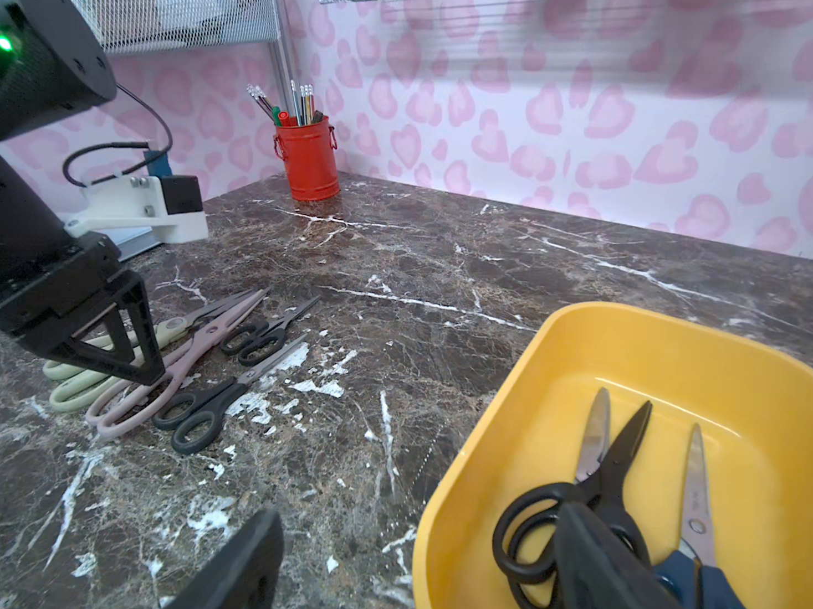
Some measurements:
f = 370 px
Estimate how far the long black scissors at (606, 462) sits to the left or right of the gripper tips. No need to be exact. right by 0.12 metres
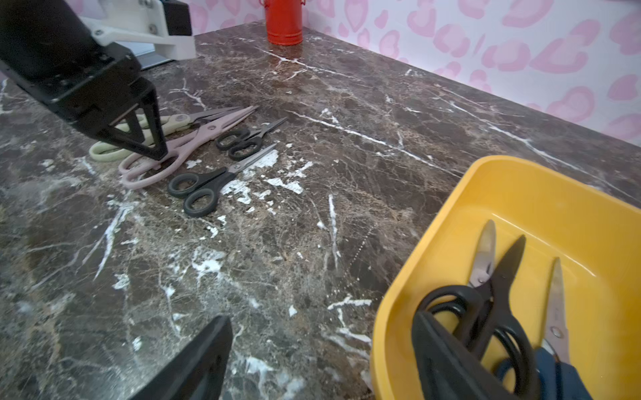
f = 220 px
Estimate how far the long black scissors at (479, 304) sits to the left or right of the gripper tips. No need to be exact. right by 0.12 metres
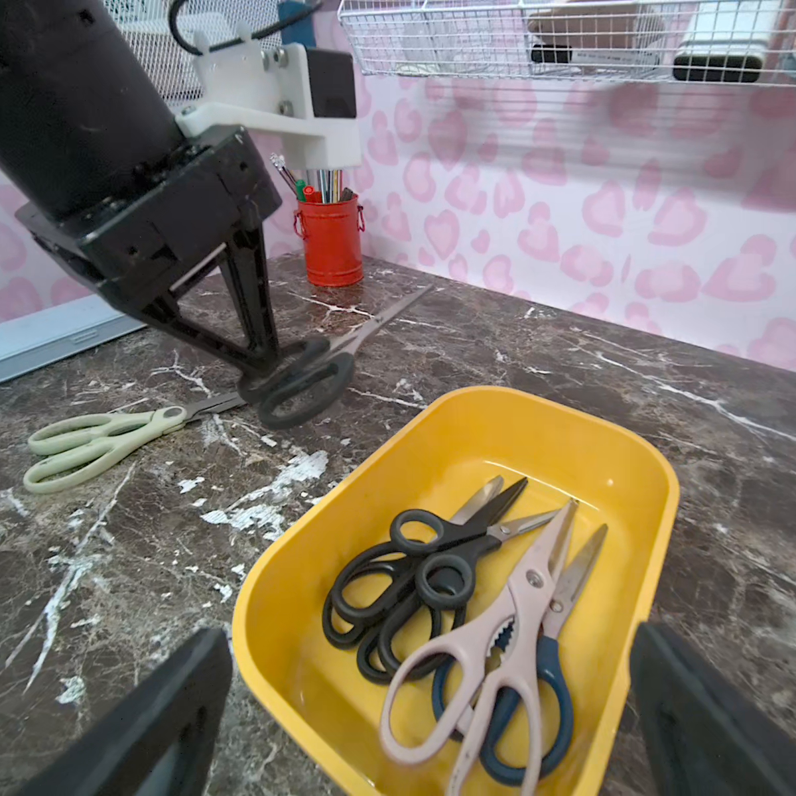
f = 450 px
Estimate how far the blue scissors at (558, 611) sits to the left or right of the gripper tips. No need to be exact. right by 0.08 metres
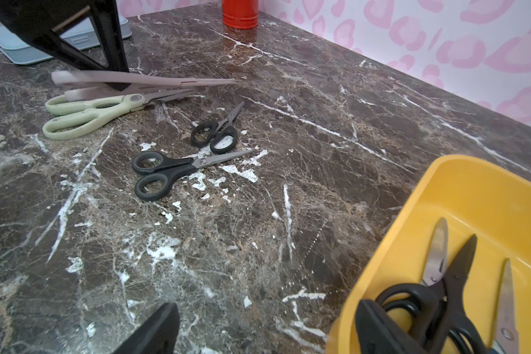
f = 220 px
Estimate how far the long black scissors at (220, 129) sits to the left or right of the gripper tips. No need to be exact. left by 0.06 metres
